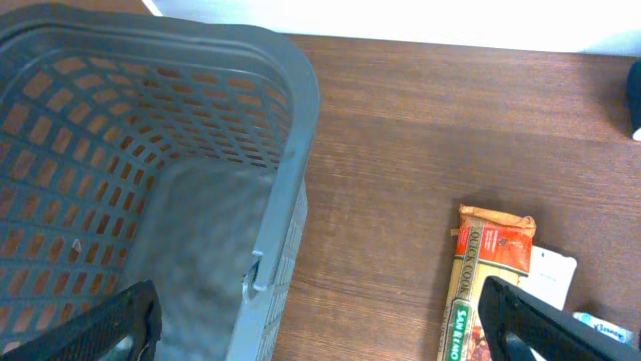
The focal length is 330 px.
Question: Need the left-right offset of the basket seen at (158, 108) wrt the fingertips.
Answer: It's 19 cm to the left.

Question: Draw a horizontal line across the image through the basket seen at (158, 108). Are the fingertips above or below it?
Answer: The fingertips appear below the basket seen at (158, 108) in the image.

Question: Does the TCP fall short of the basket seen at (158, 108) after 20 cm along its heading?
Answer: Yes

